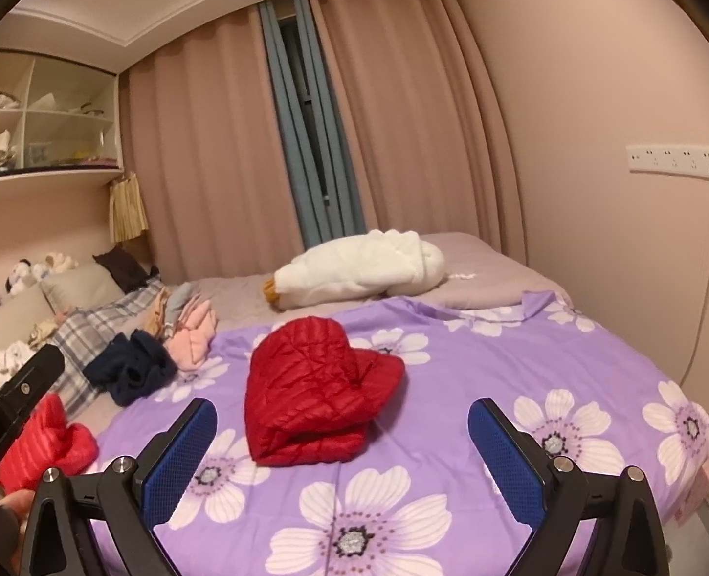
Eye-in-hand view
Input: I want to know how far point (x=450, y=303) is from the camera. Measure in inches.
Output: 31.3 inches
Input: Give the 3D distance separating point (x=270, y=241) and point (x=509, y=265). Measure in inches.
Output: 47.2 inches
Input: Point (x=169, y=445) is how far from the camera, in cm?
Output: 7.1 centimetres
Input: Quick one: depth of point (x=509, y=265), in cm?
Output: 94.9 centimetres
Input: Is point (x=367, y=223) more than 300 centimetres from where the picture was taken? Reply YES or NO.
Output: NO
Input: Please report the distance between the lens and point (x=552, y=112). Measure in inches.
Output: 37.4 inches
